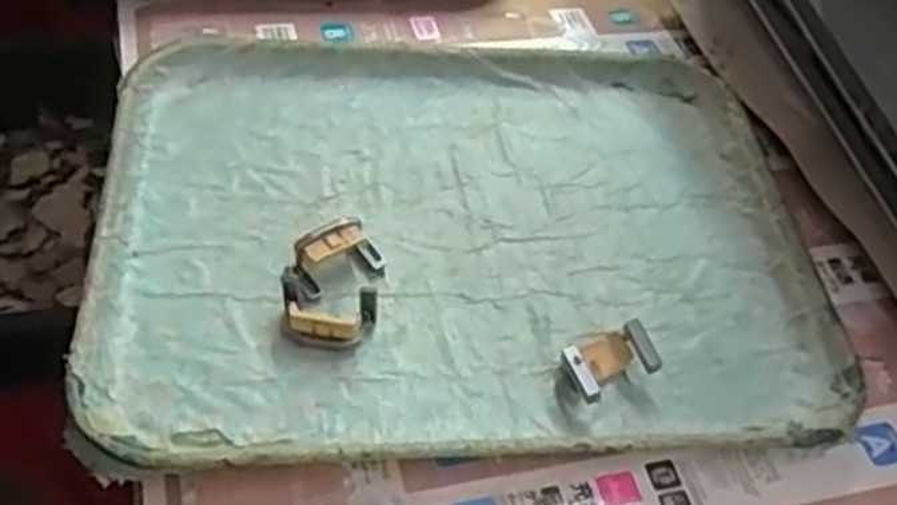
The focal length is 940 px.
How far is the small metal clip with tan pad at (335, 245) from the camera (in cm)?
44.3
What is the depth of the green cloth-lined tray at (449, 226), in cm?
46.9
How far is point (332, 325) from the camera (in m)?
0.409
